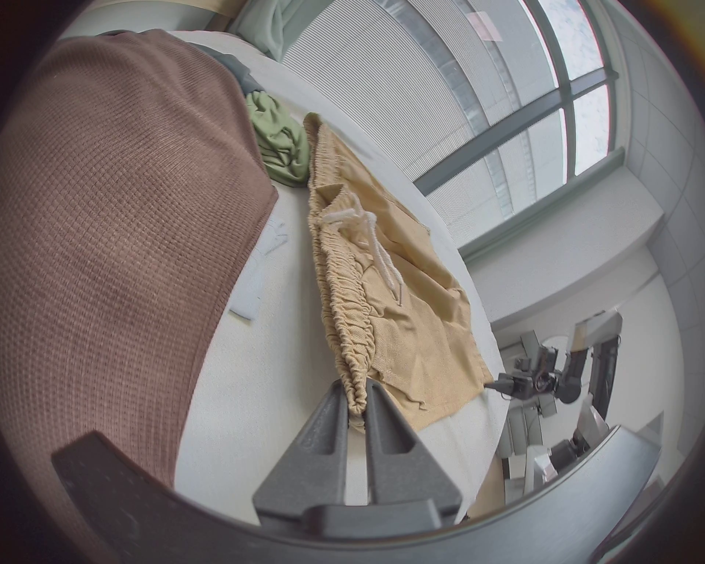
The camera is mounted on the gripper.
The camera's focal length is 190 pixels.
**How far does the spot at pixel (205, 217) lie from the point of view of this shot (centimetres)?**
The camera is 7.4 centimetres from the spot at pixel (205, 217).

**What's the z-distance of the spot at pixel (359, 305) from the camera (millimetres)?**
Roughly 109 millimetres from the viewpoint.

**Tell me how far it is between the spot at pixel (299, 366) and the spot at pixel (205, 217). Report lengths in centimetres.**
Roughly 9.7 centimetres.

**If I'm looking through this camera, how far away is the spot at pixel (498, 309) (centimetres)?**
Maybe 163.6 centimetres.

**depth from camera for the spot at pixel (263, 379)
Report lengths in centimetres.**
Its depth is about 8.9 centimetres.

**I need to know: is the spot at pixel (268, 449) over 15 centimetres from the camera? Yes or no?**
no

